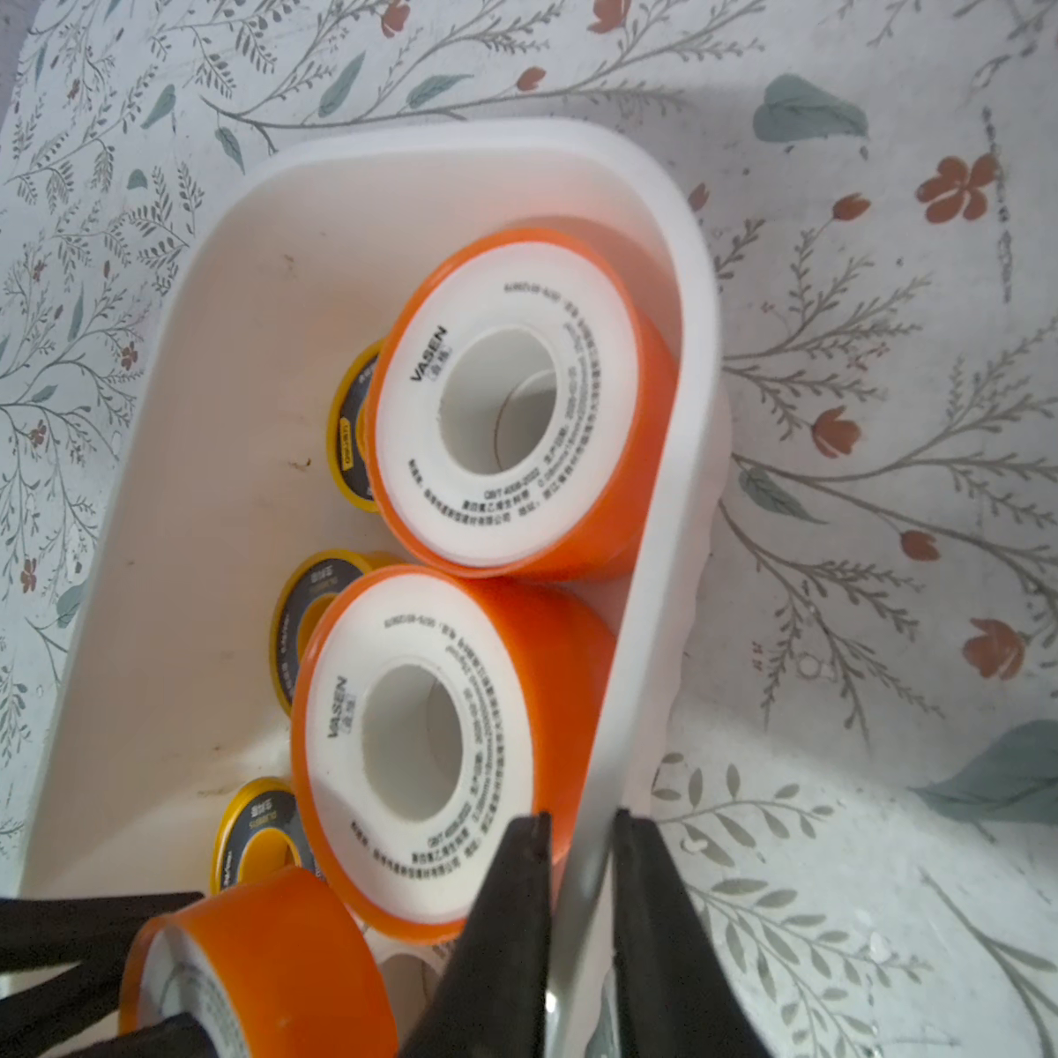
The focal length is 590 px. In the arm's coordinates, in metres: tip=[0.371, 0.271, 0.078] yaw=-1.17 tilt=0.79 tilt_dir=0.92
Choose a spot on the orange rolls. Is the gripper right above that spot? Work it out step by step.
Orange rolls: at (423, 365)
Going straight down, the gripper lands at: (582, 854)
Offset right in the picture ≈ -0.047 m
Offset up in the picture ≈ 0.092 m
Picture right, in the arm's axes = (cos(yaw), sin(yaw)) = (cos(-1.17), sin(-1.17)) = (0.390, -0.921)
Picture up, in the arm's axes = (-sin(yaw), cos(yaw)) = (0.921, 0.390)
Move = offset right · picture right + offset up · picture up = -0.047 · (0.390, -0.921) + 0.092 · (0.921, 0.390) = (0.066, 0.079) m
Target = tip + move = (0.371, 0.271) + (0.066, 0.079) = (0.437, 0.350) m
Distance to move = √(0.066² + 0.079²) = 0.103 m
Lined up (within 0.02 m)? 0.103 ≥ 0.02, so no
